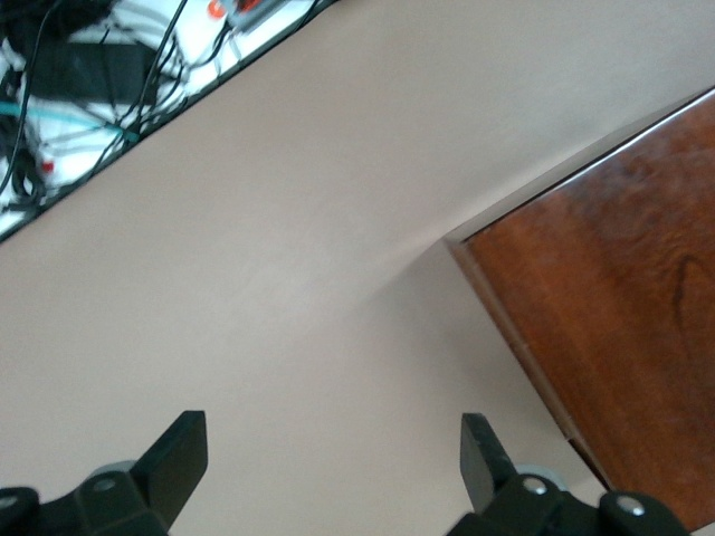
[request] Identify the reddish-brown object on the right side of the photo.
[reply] It is a flat-faced piece of what looks like polished wood with visible grain and a straight edge, though its full shape is cut off by the frame.
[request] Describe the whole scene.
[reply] Two black gripper jaws reach in from the bottom of the photo, in front of a plain beige surface. A reddish-brown object with a wood-grain face is on the right. In the upper left corner, a tangle of mostly dark cables and a dark object sit against a bright white background.
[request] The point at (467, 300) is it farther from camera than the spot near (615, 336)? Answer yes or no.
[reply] yes
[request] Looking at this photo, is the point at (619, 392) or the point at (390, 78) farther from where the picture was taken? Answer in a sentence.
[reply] Between the point at (390, 78) and the point at (619, 392), the one that lies farther from the camera is the point at (390, 78).
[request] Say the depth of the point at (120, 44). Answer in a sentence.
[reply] In camera coordinates, the point at (120, 44) has a depth of 61.1 centimetres.
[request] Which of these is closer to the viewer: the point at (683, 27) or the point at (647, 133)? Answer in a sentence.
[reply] Of the point at (683, 27) and the point at (647, 133), the one in front from the camera's view is the point at (647, 133).
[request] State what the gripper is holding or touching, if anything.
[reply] Nothing; its jaws are open and empty.
